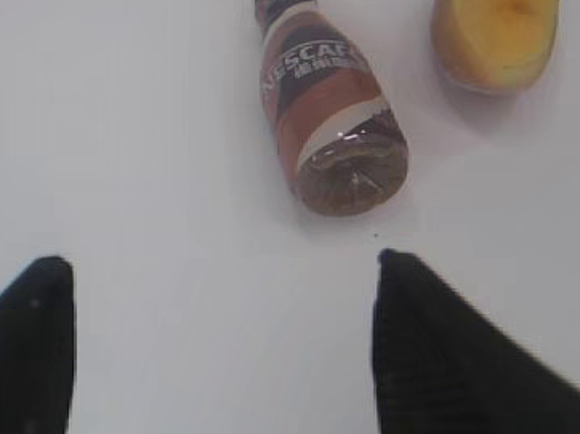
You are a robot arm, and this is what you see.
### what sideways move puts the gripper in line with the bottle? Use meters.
It comes to 0.050 meters to the right.

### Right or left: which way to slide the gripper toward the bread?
Confirmed: right.

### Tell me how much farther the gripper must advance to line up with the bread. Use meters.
Looks like 0.286 meters.

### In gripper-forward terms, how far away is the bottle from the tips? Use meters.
Roughly 0.242 meters ahead of the tips.

